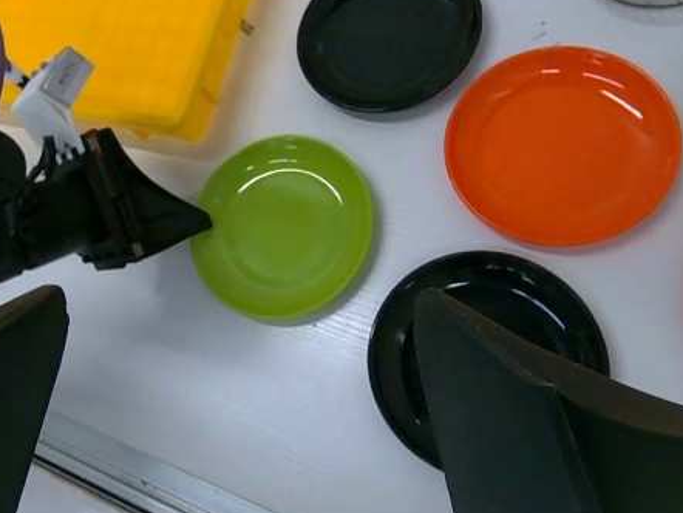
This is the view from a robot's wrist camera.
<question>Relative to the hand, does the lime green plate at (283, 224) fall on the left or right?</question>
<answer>right</answer>
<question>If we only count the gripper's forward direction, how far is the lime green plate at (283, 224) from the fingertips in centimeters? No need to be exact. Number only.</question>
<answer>23</answer>
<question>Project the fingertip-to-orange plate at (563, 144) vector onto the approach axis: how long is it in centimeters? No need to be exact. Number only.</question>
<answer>24</answer>
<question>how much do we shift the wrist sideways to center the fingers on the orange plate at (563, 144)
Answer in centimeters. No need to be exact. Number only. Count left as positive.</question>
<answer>-22</answer>
